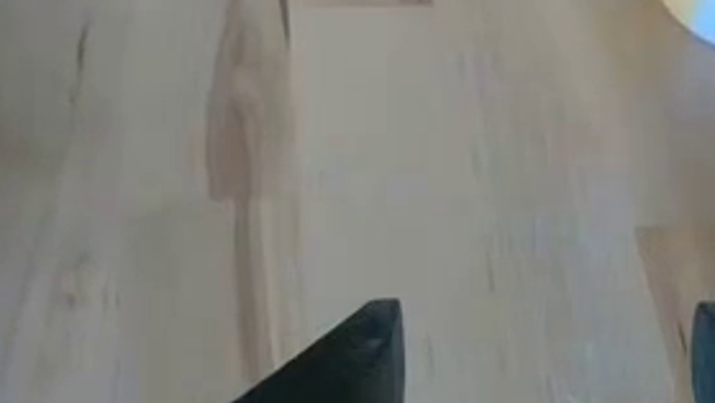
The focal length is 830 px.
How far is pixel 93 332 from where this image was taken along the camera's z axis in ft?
0.656

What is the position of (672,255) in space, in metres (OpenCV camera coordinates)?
(0.084, 0.014, 0.214)

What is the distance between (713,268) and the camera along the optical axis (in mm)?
212

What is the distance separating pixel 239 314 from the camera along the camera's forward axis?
0.666 ft

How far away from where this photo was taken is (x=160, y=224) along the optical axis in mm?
214

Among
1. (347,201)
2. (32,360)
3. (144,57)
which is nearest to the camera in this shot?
(32,360)

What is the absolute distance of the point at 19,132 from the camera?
22.6cm

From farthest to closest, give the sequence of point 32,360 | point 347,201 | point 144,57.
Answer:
point 144,57 > point 347,201 > point 32,360

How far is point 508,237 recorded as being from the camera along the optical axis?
0.215 m

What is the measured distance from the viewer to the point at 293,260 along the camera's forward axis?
0.690ft

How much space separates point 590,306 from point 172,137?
4.62 inches

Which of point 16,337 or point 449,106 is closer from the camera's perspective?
point 16,337

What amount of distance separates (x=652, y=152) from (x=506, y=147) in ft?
0.141

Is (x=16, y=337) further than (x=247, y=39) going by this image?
No

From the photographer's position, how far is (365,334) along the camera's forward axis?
95 millimetres

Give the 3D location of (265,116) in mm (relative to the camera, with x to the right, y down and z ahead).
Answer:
(-24, -23, 231)

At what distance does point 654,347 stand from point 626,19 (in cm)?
10.9

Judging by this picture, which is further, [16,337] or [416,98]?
[416,98]

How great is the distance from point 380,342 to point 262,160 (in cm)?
13.8

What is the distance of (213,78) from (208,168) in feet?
0.095

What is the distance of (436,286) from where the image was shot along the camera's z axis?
0.208 metres

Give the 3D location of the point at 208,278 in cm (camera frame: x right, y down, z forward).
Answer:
(-3.5, 1.8, 20.7)

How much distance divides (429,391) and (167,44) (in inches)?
4.79
